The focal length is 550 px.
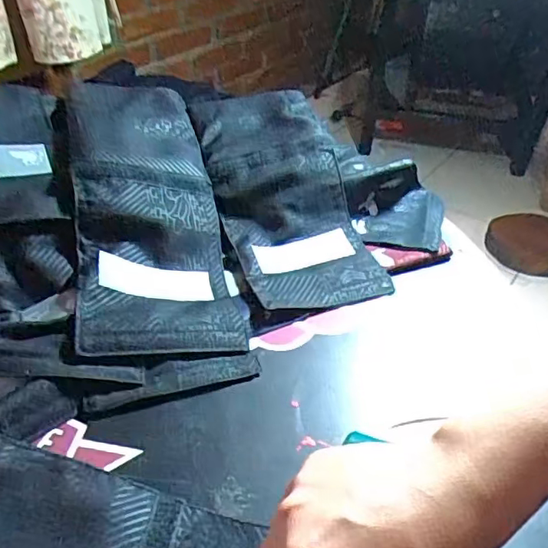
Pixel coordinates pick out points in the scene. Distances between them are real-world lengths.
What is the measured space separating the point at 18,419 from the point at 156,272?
17.7 cm

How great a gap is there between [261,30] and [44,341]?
5.706 feet

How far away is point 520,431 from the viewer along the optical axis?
0.884 ft

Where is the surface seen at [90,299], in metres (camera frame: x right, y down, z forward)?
(-0.153, 0.021, 0.462)

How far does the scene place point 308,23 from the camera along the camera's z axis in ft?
6.416

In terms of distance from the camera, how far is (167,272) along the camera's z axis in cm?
53.1

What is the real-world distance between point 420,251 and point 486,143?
141.5 centimetres

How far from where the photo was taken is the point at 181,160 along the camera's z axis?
587mm

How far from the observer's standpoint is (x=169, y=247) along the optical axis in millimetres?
533

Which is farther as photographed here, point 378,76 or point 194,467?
point 378,76

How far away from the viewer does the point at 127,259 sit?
51.7 centimetres

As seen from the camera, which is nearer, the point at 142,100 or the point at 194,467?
the point at 194,467

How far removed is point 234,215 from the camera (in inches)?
23.43

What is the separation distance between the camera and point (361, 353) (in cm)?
145.0

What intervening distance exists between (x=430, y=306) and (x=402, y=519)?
1.237 m

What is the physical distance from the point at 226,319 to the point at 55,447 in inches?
6.66

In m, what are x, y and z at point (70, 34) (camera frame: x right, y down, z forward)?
(-0.417, -0.491, 1.138)

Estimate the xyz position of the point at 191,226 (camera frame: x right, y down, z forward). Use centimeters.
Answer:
(-8.2, -4.8, 54.9)

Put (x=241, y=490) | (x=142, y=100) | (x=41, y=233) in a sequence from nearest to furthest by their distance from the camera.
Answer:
1. (x=241, y=490)
2. (x=41, y=233)
3. (x=142, y=100)

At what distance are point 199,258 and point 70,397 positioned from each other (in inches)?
7.12

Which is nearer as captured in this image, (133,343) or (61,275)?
(133,343)

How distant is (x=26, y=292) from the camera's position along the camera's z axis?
1.601 ft

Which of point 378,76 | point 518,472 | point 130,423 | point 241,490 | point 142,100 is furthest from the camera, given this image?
point 378,76
